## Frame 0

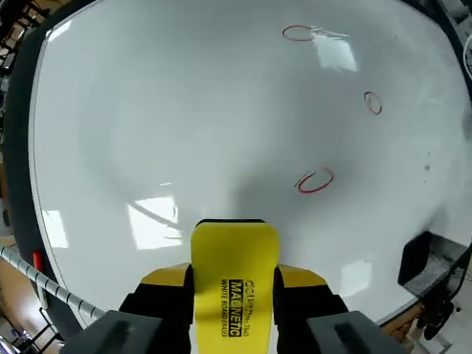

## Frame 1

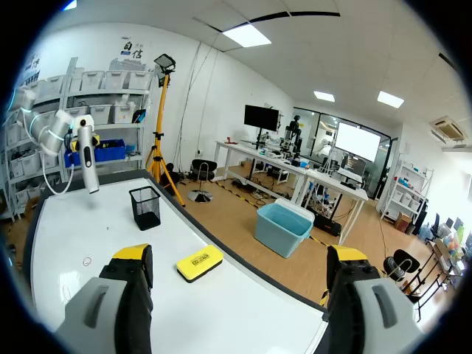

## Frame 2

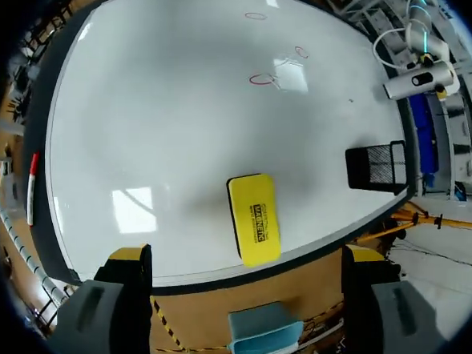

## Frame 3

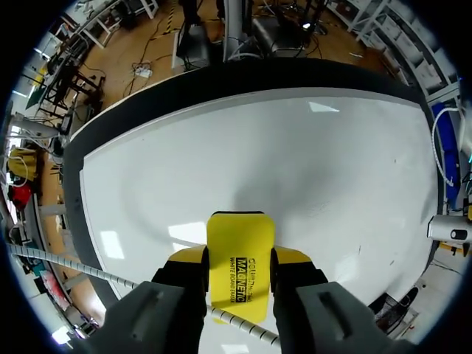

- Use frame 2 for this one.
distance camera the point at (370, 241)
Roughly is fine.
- Looks like 54in.
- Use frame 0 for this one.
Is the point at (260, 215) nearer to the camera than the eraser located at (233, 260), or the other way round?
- That would be the eraser located at (233, 260).
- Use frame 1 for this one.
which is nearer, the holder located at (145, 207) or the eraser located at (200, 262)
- The eraser is nearer.
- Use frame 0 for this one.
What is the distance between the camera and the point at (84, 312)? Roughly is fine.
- Looks like 7in.
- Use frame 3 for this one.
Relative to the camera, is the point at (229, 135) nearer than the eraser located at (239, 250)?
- no
